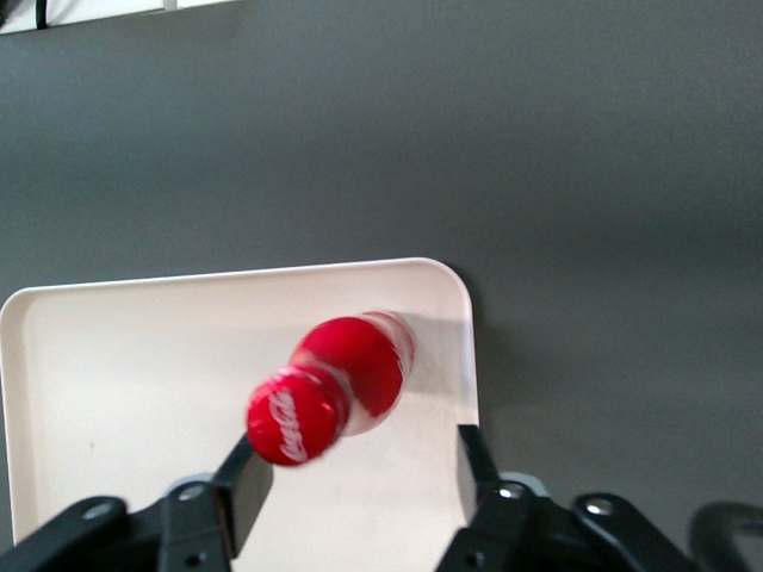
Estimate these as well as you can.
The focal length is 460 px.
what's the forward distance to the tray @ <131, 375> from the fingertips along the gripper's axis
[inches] ~7.6 inches.
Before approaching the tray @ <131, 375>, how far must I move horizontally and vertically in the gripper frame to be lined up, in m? Left: 0.188 meters / down: 0.041 meters.
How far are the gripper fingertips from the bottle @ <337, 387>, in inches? ~1.4 inches.
